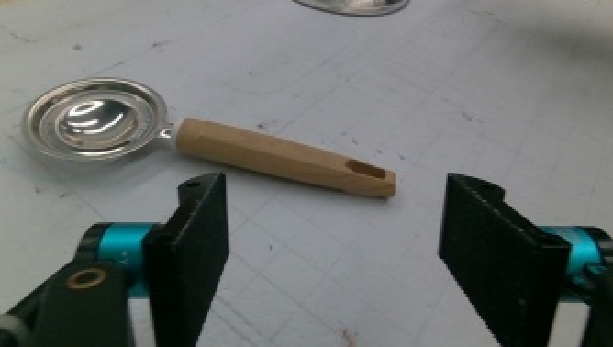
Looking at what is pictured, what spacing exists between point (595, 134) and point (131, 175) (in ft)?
1.025

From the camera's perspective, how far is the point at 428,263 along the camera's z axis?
19.3cm

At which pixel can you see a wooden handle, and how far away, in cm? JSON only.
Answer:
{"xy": [285, 158], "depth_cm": 20.8}

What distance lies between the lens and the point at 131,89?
23.9 cm

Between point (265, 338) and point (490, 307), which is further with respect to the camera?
point (265, 338)

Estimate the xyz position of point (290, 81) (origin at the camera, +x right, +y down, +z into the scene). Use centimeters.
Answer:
(-1.1, -6.5, 28.5)

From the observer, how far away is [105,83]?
9.36 inches

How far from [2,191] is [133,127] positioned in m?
0.069

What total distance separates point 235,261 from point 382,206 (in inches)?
3.30

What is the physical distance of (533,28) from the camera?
1.338 feet

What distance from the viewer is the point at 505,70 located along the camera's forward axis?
34.0 centimetres

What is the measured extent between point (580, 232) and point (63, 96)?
24.7 cm

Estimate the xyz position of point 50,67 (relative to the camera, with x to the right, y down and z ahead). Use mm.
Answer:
(-170, -71, 261)

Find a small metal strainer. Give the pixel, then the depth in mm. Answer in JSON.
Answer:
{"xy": [94, 129], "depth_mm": 214}

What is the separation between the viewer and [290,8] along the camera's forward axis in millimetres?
369

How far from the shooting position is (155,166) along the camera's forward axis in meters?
0.213

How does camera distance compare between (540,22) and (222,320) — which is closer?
(222,320)

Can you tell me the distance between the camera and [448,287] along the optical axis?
18.5 centimetres
